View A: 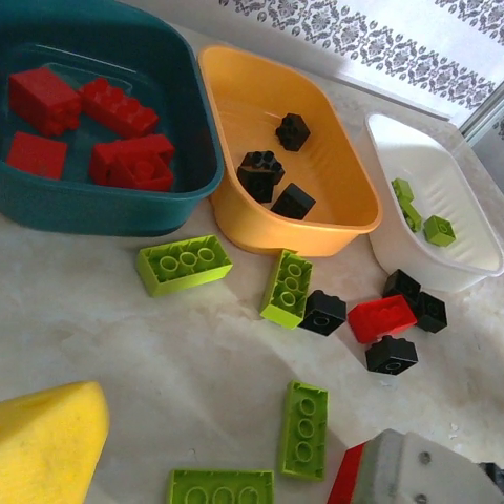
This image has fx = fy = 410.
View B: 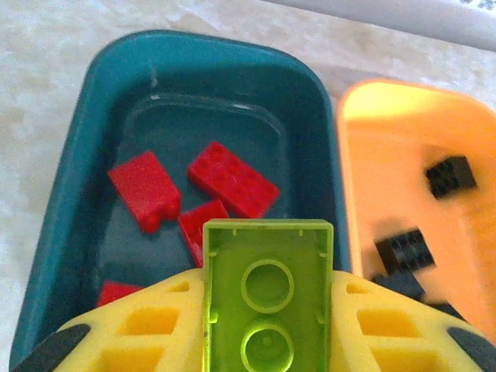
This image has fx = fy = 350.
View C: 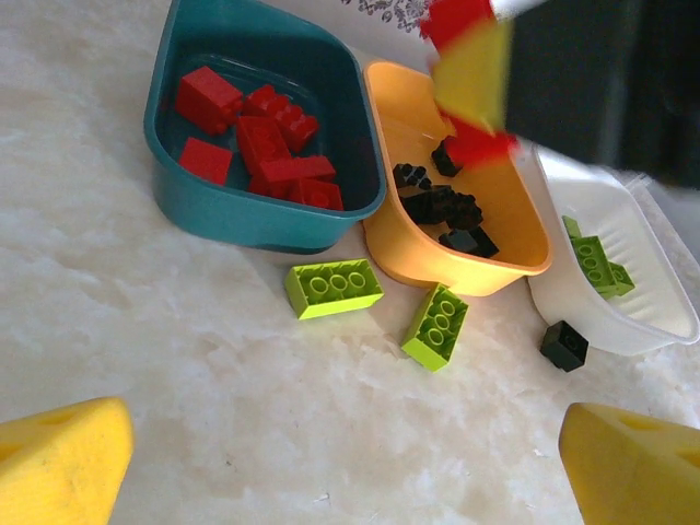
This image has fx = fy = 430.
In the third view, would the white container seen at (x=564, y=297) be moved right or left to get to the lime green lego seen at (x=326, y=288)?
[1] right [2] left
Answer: [2]
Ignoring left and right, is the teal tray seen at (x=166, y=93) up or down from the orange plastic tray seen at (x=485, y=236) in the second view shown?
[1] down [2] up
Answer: [2]
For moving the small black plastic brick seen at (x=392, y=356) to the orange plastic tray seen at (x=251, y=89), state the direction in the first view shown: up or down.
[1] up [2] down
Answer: [1]
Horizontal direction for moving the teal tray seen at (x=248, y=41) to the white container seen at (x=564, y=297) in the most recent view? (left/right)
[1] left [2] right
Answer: [2]
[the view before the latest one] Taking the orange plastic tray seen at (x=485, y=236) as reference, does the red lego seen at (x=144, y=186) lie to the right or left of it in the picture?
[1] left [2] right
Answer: [1]
